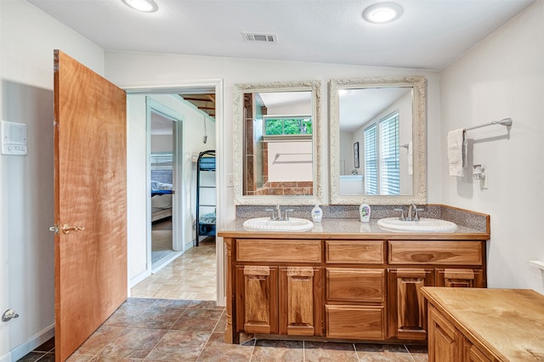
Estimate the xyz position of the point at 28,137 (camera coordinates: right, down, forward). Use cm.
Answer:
(-161, -29, 187)

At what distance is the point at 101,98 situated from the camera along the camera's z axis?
86.9 inches

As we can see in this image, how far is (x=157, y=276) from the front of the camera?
330cm

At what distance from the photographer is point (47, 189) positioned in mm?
2008

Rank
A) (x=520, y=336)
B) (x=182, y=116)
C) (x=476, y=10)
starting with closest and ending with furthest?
(x=520, y=336), (x=476, y=10), (x=182, y=116)

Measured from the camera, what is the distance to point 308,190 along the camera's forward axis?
8.03 feet

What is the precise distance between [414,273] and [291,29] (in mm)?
1808

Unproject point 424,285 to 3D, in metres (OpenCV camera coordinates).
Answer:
(1.00, 0.68, 1.86)

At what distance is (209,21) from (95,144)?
122 centimetres

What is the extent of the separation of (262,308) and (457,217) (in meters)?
1.59

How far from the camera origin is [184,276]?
3.31 m

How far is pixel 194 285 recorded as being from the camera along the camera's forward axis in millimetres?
3027

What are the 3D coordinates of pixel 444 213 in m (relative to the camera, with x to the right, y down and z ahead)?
(1.41, 0.27, 2.32)

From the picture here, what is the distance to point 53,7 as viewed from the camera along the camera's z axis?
1885 mm

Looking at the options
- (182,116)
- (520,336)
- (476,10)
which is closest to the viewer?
(520,336)

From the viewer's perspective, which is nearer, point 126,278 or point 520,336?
point 520,336

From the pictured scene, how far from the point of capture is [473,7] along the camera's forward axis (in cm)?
150

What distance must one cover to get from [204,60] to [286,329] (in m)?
2.27

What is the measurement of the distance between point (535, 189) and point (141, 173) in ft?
10.8

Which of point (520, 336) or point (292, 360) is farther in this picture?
point (292, 360)

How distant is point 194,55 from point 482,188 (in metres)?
2.47

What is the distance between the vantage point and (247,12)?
1725 mm

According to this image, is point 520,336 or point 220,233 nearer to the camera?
point 520,336
